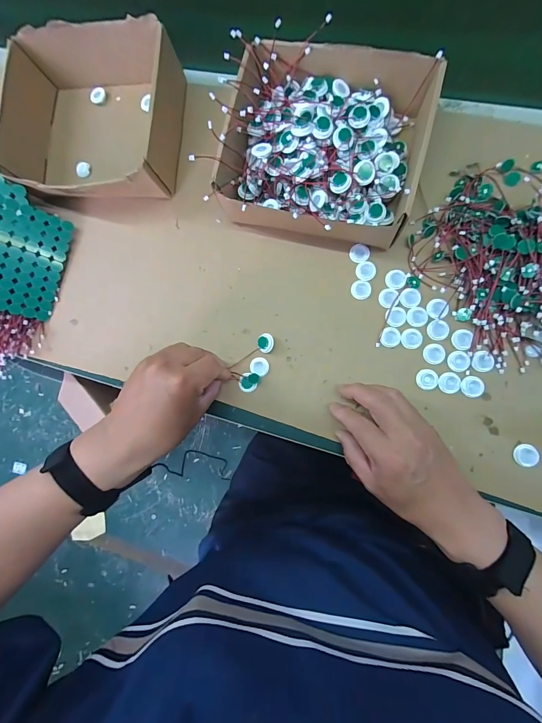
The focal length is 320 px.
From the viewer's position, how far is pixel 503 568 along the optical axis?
27.9 centimetres

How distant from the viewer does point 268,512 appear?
443 mm

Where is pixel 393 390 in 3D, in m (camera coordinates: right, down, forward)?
(0.126, 0.030, 0.324)

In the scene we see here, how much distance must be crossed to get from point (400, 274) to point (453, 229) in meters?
0.071

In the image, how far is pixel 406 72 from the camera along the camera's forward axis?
338 millimetres

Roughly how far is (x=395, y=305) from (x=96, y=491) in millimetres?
366

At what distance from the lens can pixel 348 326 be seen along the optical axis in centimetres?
37.6

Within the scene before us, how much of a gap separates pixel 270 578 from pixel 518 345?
13.92 inches

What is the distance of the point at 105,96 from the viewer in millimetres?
445

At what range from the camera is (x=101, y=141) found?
454 mm

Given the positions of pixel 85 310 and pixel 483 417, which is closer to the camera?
pixel 483 417

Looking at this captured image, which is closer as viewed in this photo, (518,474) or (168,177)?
(518,474)

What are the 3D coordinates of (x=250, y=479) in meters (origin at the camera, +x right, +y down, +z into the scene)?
(-0.034, 0.193, 0.517)

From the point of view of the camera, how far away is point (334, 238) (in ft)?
1.253

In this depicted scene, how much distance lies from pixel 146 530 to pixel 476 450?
1.149 meters

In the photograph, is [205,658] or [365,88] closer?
[205,658]

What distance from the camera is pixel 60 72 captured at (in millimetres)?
437

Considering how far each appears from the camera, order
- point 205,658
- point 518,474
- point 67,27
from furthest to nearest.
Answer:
point 67,27 → point 518,474 → point 205,658

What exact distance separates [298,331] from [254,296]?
2.80 inches

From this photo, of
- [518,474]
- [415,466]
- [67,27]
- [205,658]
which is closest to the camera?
[205,658]

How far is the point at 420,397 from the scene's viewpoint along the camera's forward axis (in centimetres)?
35.5

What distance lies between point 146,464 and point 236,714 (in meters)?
0.193

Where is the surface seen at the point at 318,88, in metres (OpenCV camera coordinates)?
(0.052, -0.303, 0.351)
